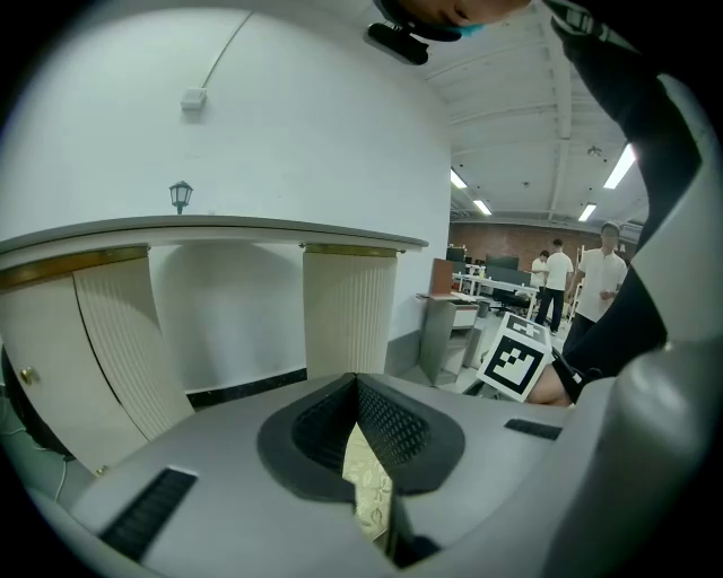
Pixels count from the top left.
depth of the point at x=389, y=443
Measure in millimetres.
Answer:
roughly 70 millimetres
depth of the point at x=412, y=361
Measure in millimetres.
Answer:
roughly 1473 millimetres
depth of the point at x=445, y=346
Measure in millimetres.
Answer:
roughly 1161 millimetres
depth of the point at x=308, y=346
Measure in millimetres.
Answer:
roughly 505 millimetres
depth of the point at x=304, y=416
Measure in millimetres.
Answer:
roughly 63 millimetres
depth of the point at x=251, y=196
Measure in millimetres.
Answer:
roughly 552 millimetres
